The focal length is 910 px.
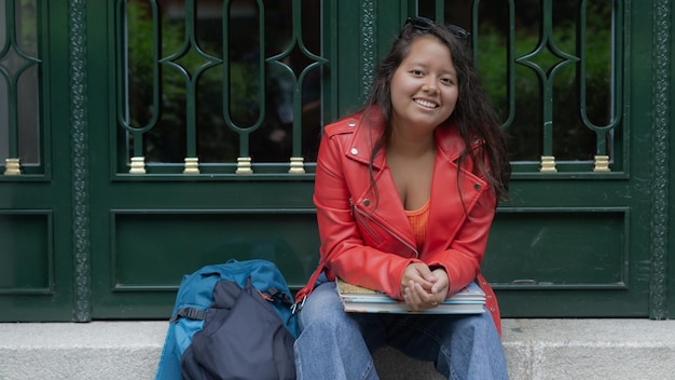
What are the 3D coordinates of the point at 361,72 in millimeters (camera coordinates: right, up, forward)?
(100, 484, 3783)

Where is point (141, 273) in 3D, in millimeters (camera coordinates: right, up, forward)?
(-827, -353, 3867)

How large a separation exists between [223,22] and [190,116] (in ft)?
1.36

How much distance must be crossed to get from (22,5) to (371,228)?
186cm

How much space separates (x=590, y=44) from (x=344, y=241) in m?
1.56

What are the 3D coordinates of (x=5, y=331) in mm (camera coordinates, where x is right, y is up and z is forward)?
(-1349, -577, 3723)

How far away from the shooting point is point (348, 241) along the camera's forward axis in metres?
3.09

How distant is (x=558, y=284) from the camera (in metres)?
3.87

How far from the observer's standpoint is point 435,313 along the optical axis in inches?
116

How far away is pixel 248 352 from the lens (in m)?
3.01

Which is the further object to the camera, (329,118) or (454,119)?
(329,118)

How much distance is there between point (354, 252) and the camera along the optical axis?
3.03 meters

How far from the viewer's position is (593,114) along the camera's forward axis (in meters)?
3.91

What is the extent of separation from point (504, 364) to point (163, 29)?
2.02 meters

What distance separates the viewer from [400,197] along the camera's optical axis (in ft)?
10.3

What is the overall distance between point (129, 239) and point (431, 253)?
54.7 inches

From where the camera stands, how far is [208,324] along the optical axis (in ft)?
10.3

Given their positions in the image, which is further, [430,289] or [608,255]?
[608,255]

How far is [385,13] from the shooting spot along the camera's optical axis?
3.78m

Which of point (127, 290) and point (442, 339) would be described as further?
point (127, 290)

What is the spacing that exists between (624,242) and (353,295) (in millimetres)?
1480
